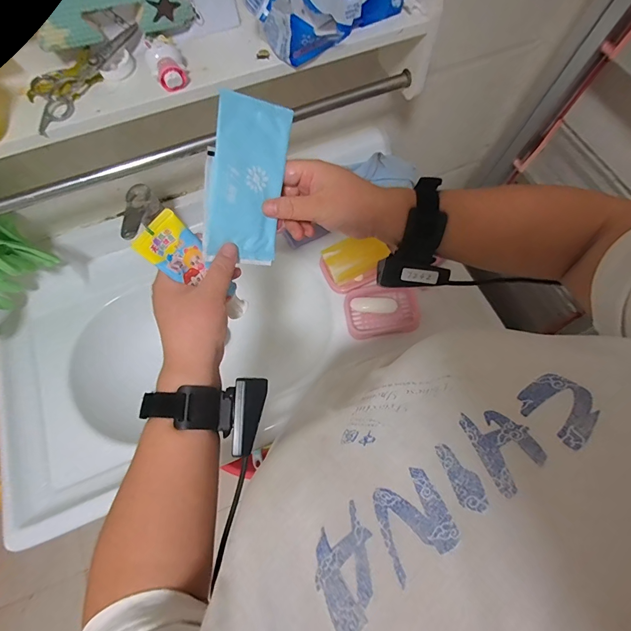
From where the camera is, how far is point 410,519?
17.5 cm

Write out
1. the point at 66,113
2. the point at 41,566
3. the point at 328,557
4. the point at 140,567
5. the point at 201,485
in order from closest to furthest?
the point at 328,557 < the point at 140,567 < the point at 201,485 < the point at 66,113 < the point at 41,566

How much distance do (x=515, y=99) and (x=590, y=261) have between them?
27.55 inches

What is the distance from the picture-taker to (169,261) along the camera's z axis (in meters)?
0.31

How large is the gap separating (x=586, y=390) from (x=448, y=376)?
2.83 inches

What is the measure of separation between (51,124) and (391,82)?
17.38 inches

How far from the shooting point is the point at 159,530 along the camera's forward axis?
25.2 cm

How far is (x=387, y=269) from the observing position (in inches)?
14.38

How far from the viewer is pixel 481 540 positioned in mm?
152

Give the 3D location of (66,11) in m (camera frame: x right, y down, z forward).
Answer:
(-0.252, -0.307, 0.364)

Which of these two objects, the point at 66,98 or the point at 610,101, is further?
the point at 610,101

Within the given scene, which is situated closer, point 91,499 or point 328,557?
point 328,557

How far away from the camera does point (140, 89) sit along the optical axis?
1.322 ft

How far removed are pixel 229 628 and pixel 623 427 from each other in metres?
0.21

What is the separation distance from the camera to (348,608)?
15.1 centimetres

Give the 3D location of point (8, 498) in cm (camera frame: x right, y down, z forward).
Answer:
(-43.8, 26.1, 51.4)

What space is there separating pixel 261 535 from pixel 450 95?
0.91 m

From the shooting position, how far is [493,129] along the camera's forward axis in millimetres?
879

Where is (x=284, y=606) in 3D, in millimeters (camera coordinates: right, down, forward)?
(-14, 133, 165)

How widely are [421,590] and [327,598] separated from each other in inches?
1.64

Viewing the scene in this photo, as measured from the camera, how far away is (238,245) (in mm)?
341

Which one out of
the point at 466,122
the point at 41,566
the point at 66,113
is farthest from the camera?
the point at 41,566

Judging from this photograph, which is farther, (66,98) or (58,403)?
(58,403)
